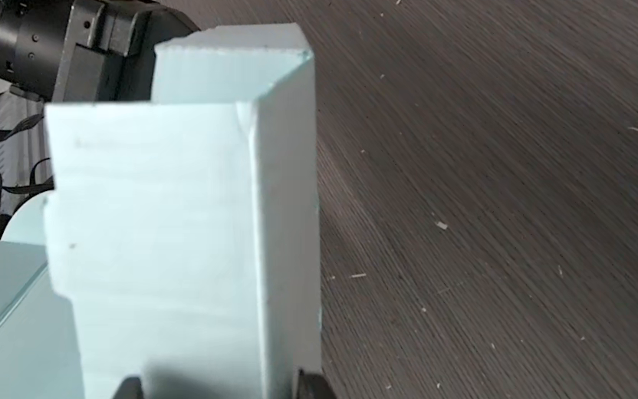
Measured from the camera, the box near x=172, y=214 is 79 mm away.
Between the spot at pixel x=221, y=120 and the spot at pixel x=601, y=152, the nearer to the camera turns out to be the spot at pixel x=221, y=120.
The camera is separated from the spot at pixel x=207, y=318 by 84 mm.
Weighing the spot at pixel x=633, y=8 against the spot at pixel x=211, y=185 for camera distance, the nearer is the spot at pixel x=211, y=185.
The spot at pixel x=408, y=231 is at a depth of 338 mm.
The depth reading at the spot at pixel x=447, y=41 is 375 mm.
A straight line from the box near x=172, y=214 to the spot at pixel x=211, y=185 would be 8 mm long.
